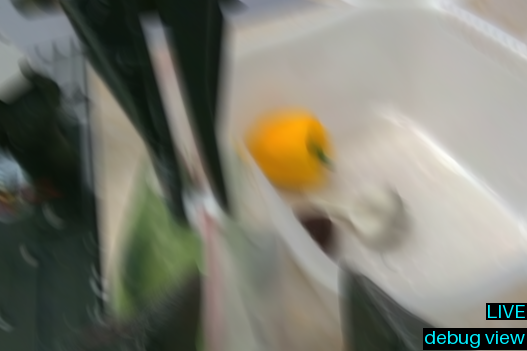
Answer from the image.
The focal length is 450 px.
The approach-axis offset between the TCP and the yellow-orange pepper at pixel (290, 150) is twenty-eight centimetres.
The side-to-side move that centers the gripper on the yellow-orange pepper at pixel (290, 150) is one centimetre right.
